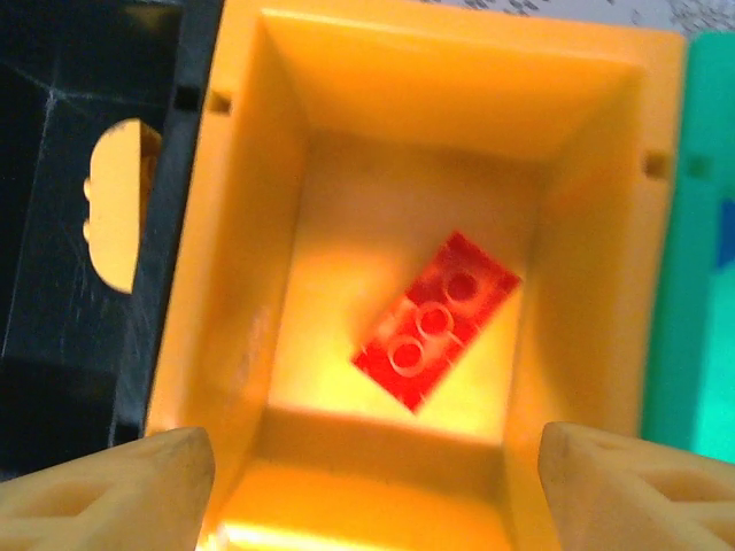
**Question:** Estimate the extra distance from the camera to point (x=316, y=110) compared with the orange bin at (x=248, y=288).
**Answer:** roughly 0.025 meters

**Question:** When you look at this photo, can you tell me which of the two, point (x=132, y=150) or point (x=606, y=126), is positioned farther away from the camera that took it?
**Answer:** point (x=132, y=150)

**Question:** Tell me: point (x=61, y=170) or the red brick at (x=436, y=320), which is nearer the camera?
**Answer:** the red brick at (x=436, y=320)

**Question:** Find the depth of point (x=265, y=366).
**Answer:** roughly 0.175 meters

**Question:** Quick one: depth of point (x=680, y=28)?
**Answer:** roughly 0.189 meters

